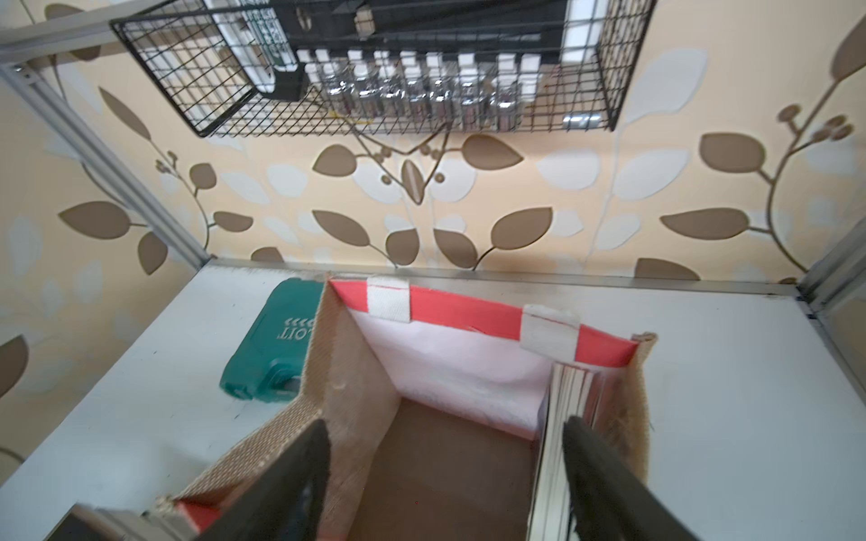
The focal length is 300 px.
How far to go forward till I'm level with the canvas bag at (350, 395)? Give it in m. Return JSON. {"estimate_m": 0.130}
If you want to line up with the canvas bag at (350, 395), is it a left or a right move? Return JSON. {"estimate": "left"}
